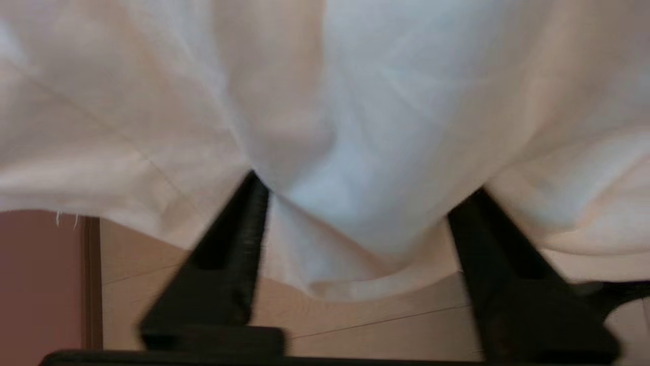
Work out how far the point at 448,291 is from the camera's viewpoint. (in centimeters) Its depth is about 57.0 centimeters.
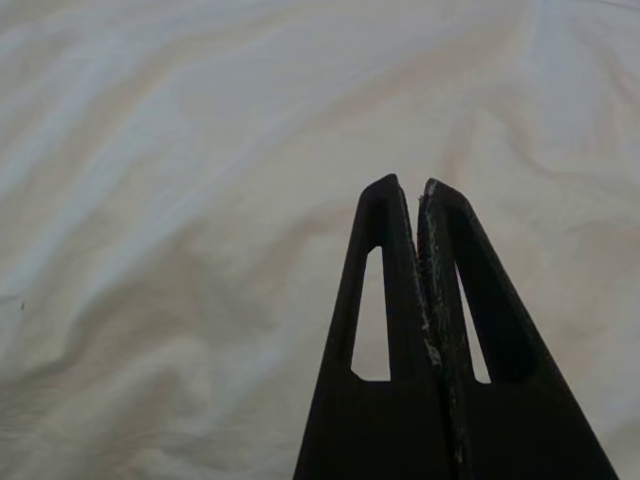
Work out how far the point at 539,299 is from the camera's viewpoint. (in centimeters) Its depth is about 26.2 centimeters.
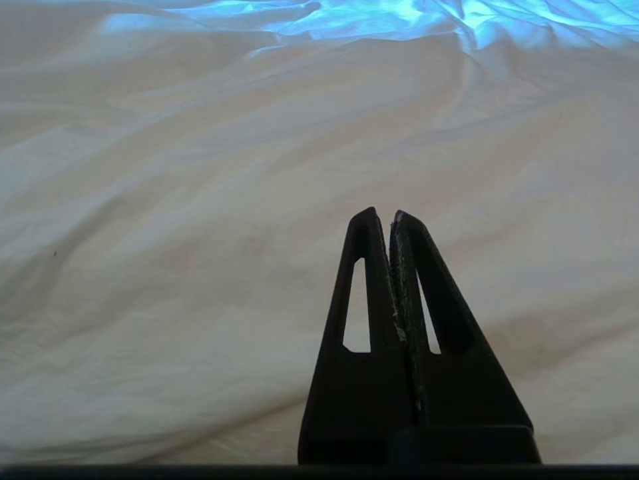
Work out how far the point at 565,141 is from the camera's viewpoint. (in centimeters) Its depth is about 32.5 centimeters.
